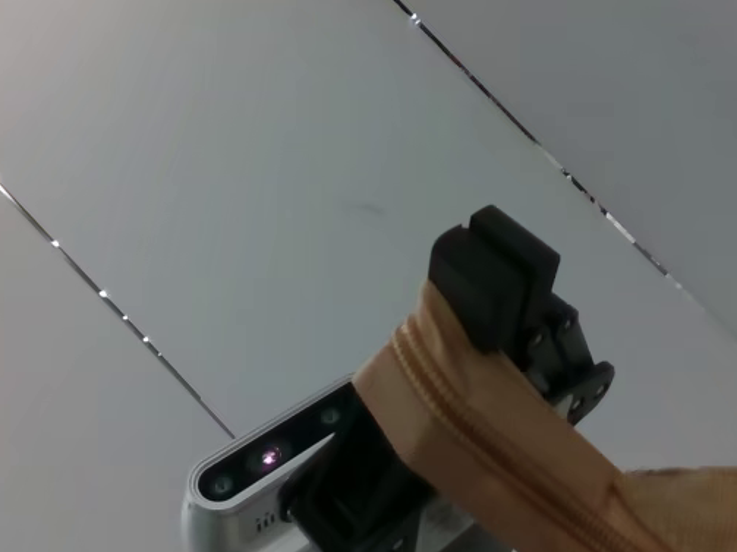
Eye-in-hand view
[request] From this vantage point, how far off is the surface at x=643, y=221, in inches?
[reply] It's 31.9 in away.
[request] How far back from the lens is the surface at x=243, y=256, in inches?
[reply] 32.0 in.
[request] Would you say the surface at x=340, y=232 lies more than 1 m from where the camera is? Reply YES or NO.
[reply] NO
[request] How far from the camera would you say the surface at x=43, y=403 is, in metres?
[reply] Depth: 0.779 m.
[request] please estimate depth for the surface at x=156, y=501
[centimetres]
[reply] Depth: 77.5 cm.
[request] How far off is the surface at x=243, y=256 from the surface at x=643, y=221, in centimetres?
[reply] Around 36.8 cm.
